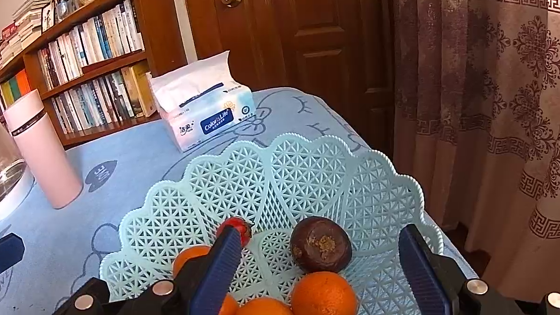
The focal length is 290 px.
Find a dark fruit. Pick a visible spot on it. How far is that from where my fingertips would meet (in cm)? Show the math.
Where the fingertips would meet: at (319, 236), depth: about 12.9 cm
Dark fruit: at (319, 244), depth: about 18.4 cm
Ahead = object depth - fingertip depth = 18.4 - 12.9 = 5.5 cm
Right of the fingertips: about 0.0 cm
Down from the fingertips: about 2.1 cm
Distance = sqrt(ahead^2 + right^2 + down^2) = sqrt(5.5^2 + 0.0^2 + 2.1^2) = 5.9 cm
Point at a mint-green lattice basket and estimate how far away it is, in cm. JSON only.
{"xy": [298, 177], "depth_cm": 24.4}
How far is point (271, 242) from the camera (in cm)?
22.1
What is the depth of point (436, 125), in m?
0.763
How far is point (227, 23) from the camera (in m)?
1.014
